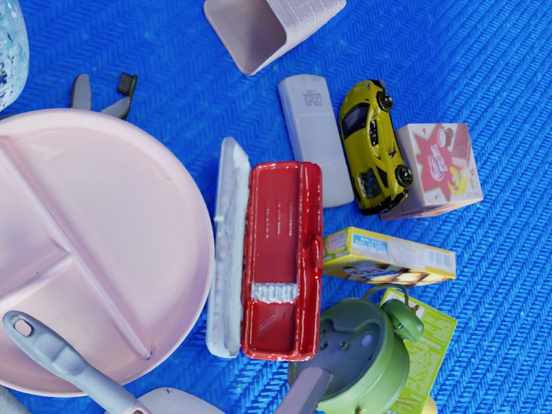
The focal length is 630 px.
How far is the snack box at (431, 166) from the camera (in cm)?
72.6
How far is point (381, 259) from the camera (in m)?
0.646
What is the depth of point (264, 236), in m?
0.538
